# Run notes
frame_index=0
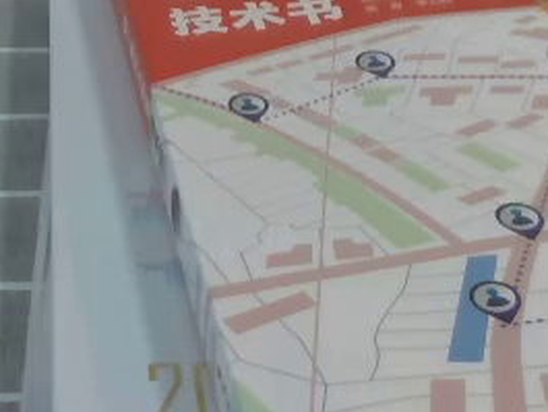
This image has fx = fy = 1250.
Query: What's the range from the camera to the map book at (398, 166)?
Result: Somewhere near 31.0 cm.
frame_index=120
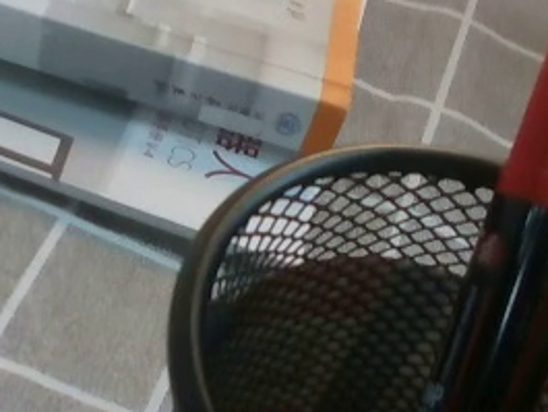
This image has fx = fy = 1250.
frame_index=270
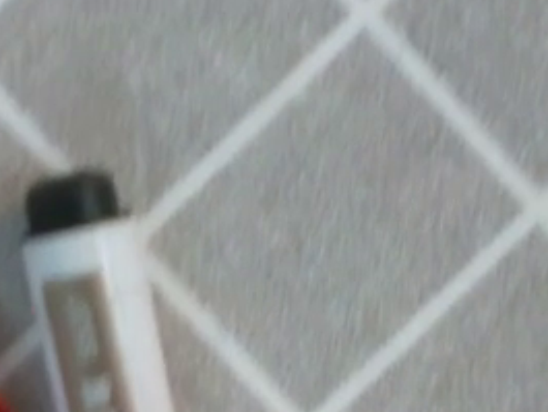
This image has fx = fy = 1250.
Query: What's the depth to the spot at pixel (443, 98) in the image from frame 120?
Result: It's about 37.8 cm away.
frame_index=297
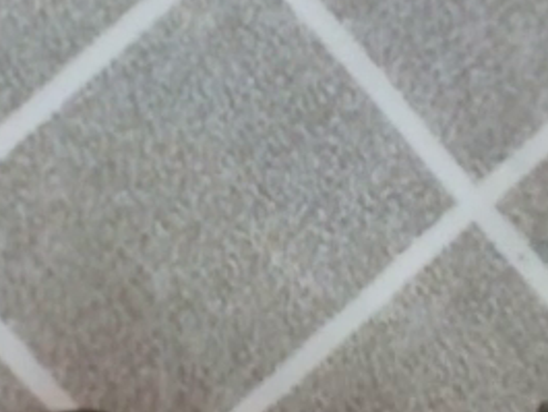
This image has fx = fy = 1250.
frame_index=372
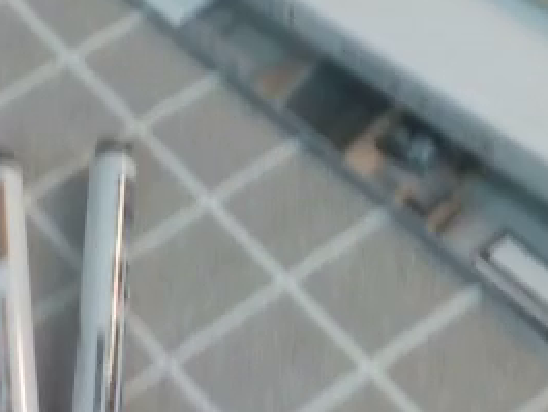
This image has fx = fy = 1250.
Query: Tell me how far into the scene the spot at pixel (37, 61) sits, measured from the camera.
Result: 43.6 cm from the camera.
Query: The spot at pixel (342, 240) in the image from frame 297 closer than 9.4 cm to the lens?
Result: No.
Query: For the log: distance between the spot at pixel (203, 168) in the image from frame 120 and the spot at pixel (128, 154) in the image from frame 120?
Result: It's about 1.9 cm.
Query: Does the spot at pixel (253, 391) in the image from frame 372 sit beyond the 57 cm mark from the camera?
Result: No.
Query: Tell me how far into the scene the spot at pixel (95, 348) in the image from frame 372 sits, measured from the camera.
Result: It's roughly 37.9 cm from the lens.
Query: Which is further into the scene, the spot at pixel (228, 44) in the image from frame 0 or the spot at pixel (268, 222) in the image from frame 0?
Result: The spot at pixel (228, 44) in the image from frame 0 is further.
